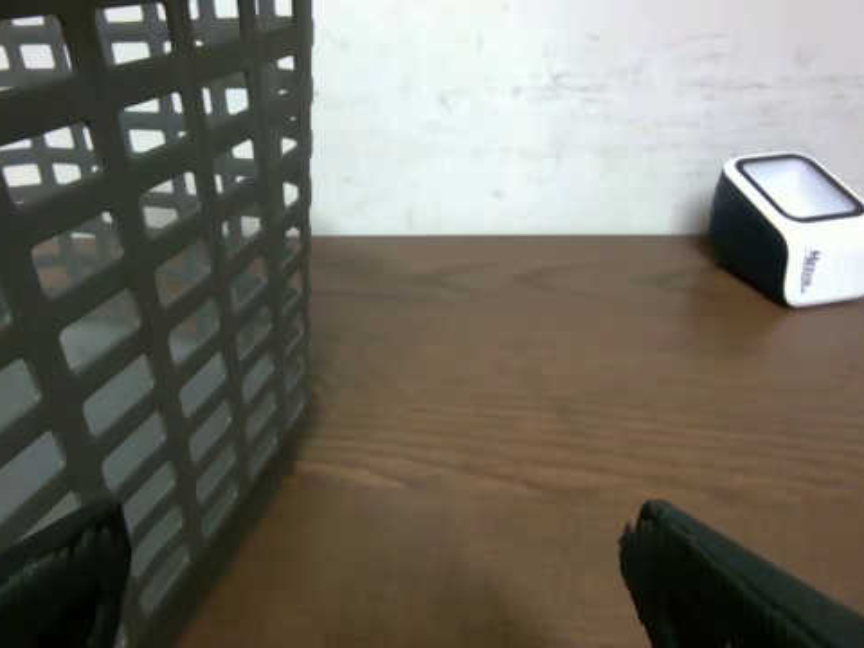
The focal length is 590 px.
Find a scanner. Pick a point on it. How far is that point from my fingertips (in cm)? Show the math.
Where the fingertips would meet: at (366, 531), depth ~ 9.5 cm
Scanner: at (801, 227), depth ~ 42.8 cm
Ahead = object depth - fingertip depth = 42.8 - 9.5 = 33.3 cm
Right of the fingertips ~ 31.8 cm
Down from the fingertips ~ -10.6 cm
Distance = sqrt(ahead**2 + right**2 + down**2) = sqrt(33.3**2 + 31.8**2 + (-10.6)**2) = 47.2 cm
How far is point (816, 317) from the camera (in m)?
0.438
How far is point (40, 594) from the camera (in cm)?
7.3
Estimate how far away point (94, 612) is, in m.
0.086
